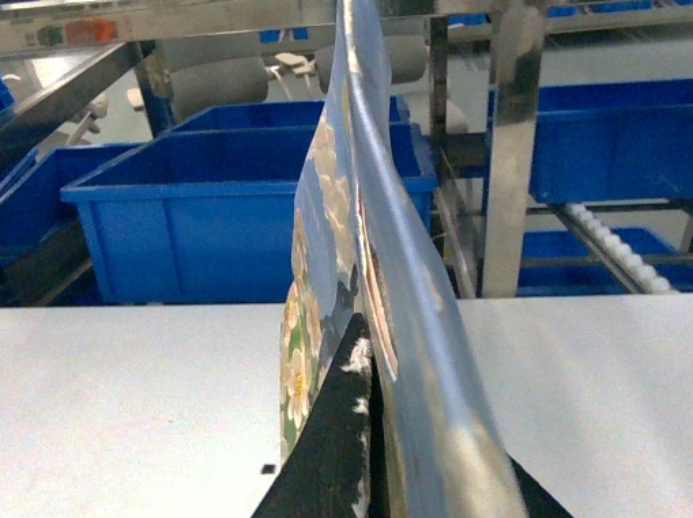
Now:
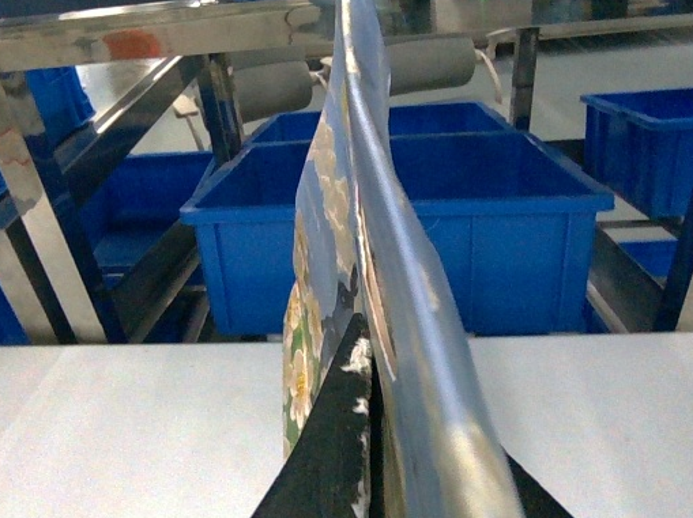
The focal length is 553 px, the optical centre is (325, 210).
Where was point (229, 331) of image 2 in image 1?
[111, 297]
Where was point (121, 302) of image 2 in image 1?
[24, 274]
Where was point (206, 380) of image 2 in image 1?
[67, 337]
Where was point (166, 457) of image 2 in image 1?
[15, 400]
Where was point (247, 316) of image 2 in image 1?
[127, 286]
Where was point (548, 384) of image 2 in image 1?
hidden
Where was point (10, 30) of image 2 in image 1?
out of view
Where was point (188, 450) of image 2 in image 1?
[35, 394]
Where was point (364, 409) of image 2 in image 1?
on the gripper
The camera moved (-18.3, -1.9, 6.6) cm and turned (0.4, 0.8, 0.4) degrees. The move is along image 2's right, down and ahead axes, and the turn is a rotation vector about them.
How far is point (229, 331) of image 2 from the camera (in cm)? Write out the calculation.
In image 1: (111, 297)
Lens distortion: small
Corrected for the turn = (111, 297) rotated by (-0.4, -0.8, -0.4) degrees = (102, 303)
Shift in x = 102 − 229 = -127 px
Pixels from centre = 102 − 325 = -223 px
Depth = (focal length × move right − pixels from centre × move ahead) ÷ shift = (553 × (-18.3) − (-223) × 6.6) ÷ (-127) = (-10119.9 − (-1471.8)) ÷ (-127) = -8648.1 ÷ (-127) = 68.1 cm
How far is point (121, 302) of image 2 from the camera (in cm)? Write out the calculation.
In image 1: (24, 274)
Lens distortion: small
Corrected for the turn = (24, 274) rotated by (-0.4, -0.8, -0.4) degrees = (14, 281)
Shift in x = 14 − 121 = -107 px
Pixels from centre = 14 − 325 = -311 px
Depth = (focal length × move right − pixels from centre × move ahead) ÷ shift = (553 × (-18.3) − (-311) × 6.6) ÷ (-107) = (-10119.9 − (-2052.6)) ÷ (-107) = -8067.3 ÷ (-107) = 75.4 cm
